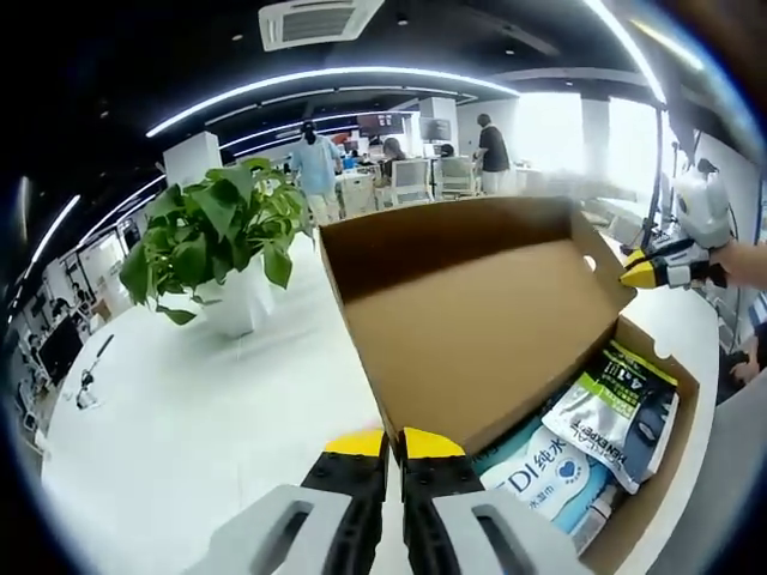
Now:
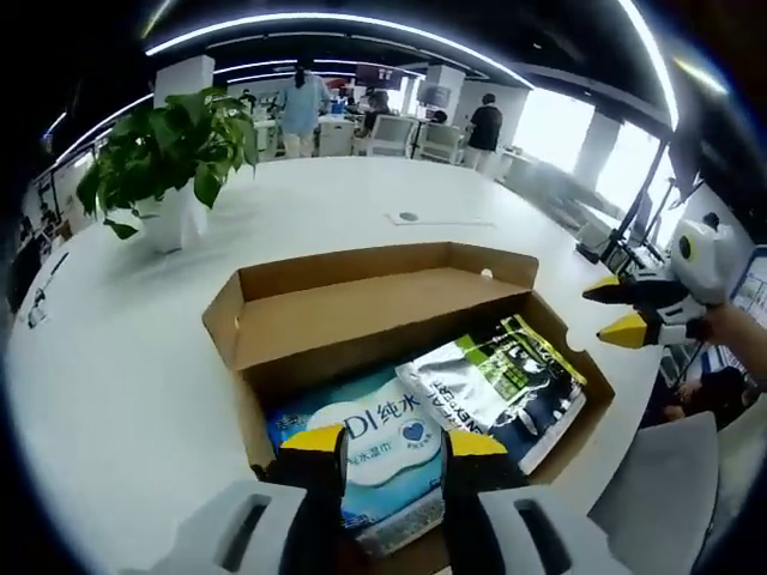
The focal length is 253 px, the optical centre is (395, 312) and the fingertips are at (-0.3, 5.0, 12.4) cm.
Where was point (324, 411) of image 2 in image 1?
[488, 475]
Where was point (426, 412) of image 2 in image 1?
[572, 450]
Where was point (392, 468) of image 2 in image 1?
[558, 505]
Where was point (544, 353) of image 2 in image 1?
[642, 369]
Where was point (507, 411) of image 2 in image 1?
[631, 428]
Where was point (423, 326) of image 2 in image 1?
[558, 378]
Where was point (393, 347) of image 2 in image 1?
[536, 403]
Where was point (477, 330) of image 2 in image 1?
[593, 367]
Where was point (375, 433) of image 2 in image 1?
[538, 480]
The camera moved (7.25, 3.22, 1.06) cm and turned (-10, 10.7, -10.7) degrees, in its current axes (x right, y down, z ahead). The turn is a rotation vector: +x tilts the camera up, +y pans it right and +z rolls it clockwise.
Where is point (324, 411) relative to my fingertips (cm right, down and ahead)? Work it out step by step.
Match in image 1: (488, 475)
Lens distortion: too large to triangulate
Depth ≈ 17.9 cm
Right of the camera ≈ -5.5 cm
Down from the camera ≈ 7.6 cm
Offset = (right, down, depth) − fingertips = (-5.5, 7.6, 17.9) − (-0.3, 5.0, 12.4) = (-5.2, 2.6, 5.5) cm
Would closing now pinch that exact spot? no
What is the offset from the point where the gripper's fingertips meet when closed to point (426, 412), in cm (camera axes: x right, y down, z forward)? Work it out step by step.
Match in image 1: (572, 450)
Lens distortion: too large to triangulate
Depth ≈ 18.5 cm
Right of the camera ≈ 2.4 cm
Down from the camera ≈ 7.8 cm
Offset = (right, down, depth) − fingertips = (2.4, 7.8, 18.5) − (-0.3, 5.0, 12.4) = (2.7, 2.8, 6.1) cm
Would closing now pinch that exact spot? no
